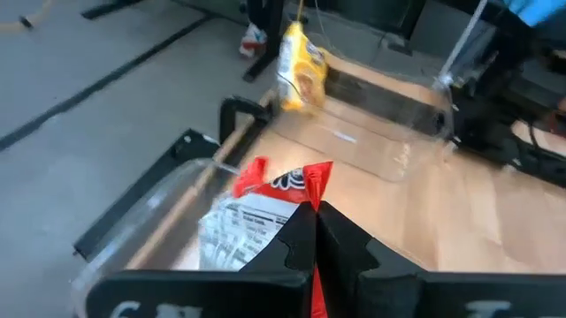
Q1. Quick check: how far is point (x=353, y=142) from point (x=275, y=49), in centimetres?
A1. Around 197.0 centimetres.

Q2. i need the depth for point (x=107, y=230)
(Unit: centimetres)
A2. Around 65.4 centimetres.

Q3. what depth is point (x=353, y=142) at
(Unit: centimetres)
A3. Around 47.9 centimetres.

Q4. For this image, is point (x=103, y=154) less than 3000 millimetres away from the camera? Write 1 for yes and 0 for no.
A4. 1

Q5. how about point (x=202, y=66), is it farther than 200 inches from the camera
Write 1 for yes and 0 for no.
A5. 0

